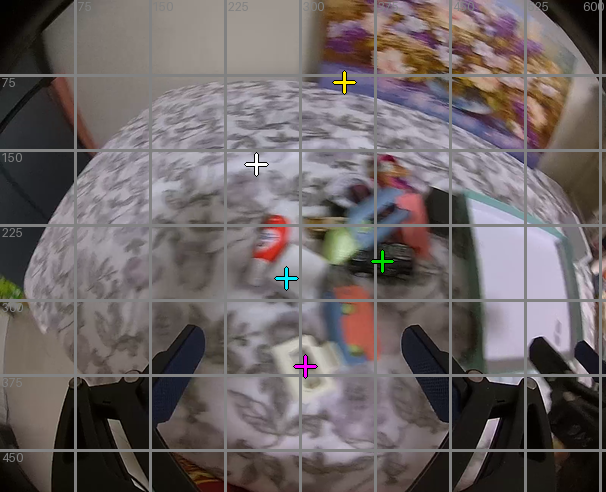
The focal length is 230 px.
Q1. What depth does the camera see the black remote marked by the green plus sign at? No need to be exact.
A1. Roughly 21cm

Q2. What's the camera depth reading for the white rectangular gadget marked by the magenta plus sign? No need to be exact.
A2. Roughly 18cm

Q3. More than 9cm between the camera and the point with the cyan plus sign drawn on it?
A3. Yes

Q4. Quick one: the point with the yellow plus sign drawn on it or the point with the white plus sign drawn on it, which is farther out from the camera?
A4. The point with the yellow plus sign drawn on it

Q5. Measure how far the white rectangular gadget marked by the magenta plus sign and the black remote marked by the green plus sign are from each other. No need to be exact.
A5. Roughly 12cm

